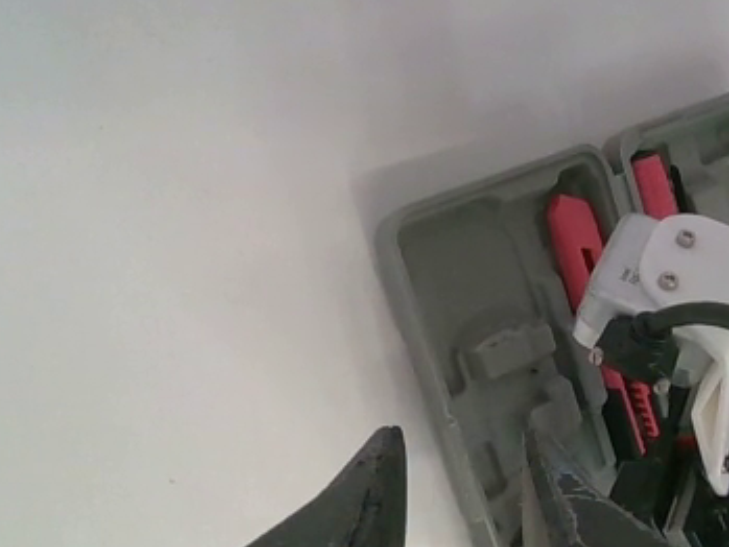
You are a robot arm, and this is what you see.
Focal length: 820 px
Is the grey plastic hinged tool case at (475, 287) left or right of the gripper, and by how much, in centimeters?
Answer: right 0.4 cm
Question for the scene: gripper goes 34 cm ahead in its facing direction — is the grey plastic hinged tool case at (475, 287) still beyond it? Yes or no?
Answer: no
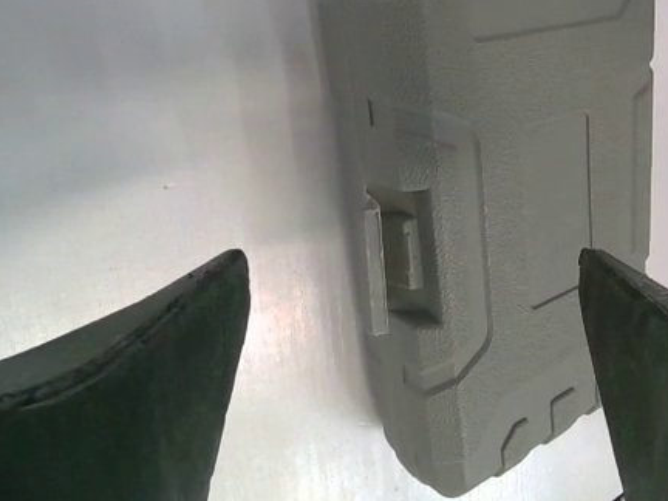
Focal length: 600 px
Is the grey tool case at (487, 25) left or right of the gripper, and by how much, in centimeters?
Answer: right 2.1 cm
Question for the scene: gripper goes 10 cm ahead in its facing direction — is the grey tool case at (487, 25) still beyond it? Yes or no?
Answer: no
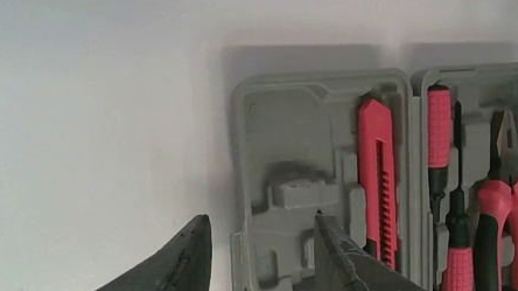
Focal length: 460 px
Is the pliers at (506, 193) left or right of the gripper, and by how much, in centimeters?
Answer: right 18.1 cm
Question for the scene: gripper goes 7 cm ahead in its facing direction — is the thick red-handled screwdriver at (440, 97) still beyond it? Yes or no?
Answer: yes
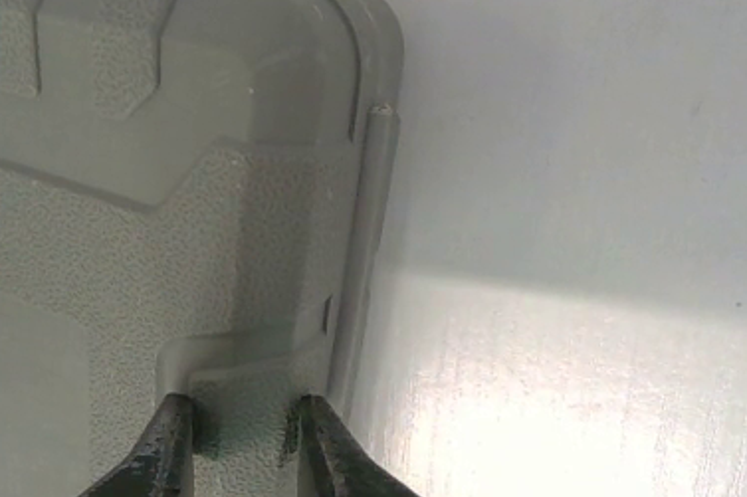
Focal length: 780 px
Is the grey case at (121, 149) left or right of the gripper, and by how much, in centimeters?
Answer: left 2.2 cm
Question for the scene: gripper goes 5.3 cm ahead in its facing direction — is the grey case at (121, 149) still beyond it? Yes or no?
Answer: no
